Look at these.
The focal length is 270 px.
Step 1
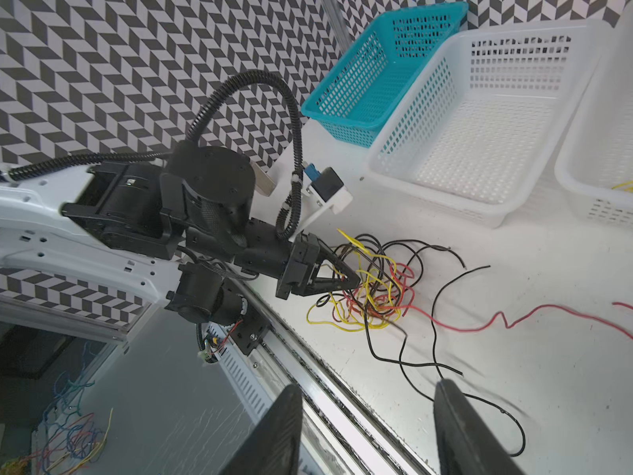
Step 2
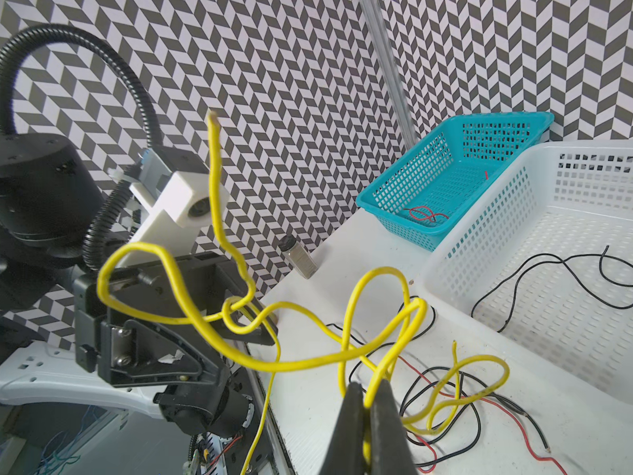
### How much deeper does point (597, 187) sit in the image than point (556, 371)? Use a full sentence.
Relative to the camera, point (597, 187) is deeper than point (556, 371) by 14.3 cm.

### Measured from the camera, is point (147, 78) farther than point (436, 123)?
No

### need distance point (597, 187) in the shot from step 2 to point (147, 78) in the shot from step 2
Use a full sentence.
Between point (597, 187) in the shot from step 2 and point (147, 78) in the shot from step 2, the distance is 80.3 cm.

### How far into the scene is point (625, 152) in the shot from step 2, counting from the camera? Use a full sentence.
The distance between the lens and point (625, 152) in the shot from step 2 is 31.3 cm.

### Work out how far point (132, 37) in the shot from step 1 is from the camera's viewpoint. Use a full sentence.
Point (132, 37) in the shot from step 1 is at a depth of 60.1 cm.

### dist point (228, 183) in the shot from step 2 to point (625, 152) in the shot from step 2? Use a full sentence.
The straight-line distance between point (228, 183) in the shot from step 2 and point (625, 152) in the shot from step 2 is 72.7 cm.

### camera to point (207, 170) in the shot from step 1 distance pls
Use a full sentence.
Point (207, 170) in the shot from step 1 appears at a camera distance of 24.3 cm.

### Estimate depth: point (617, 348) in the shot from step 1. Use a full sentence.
The camera sees point (617, 348) in the shot from step 1 at a depth of 24.3 cm.

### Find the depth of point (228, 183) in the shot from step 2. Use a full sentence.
Along the camera's viewing axis, point (228, 183) in the shot from step 2 is 67.3 cm out.

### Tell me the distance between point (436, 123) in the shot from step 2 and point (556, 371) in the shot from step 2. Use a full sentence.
The 3D distance between point (436, 123) in the shot from step 2 and point (556, 371) in the shot from step 2 comes to 68.6 cm.

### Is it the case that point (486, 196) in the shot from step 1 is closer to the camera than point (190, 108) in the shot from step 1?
Yes

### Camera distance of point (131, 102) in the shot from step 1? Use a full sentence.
Point (131, 102) in the shot from step 1 lies at roughly 63.5 cm from the camera.

